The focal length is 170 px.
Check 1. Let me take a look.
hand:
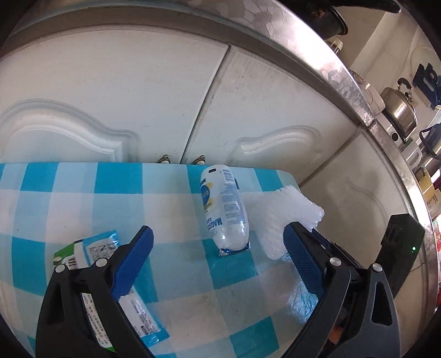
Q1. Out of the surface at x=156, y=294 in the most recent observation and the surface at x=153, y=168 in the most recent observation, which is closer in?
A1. surface at x=156, y=294 in the most recent observation

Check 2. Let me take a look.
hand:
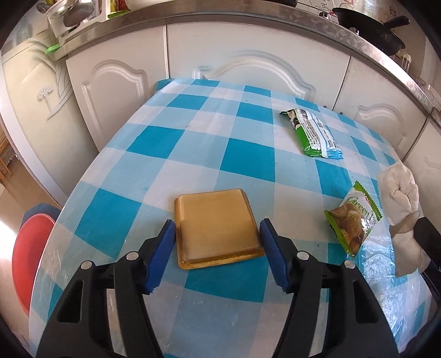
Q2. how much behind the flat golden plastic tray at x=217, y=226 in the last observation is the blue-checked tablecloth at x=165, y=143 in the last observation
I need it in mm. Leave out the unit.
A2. 70

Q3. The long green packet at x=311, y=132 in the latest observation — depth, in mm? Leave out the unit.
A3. 207

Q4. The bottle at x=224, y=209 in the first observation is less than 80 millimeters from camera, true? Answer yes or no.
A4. no

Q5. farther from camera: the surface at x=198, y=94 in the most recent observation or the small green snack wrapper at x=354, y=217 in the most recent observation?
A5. surface at x=198, y=94 in the most recent observation

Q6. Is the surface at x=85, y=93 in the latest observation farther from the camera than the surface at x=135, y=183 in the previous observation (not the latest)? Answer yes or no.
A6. yes

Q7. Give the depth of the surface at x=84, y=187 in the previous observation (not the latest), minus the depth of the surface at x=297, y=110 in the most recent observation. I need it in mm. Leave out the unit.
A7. -93

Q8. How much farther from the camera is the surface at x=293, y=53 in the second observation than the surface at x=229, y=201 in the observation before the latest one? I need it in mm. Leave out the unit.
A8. 96

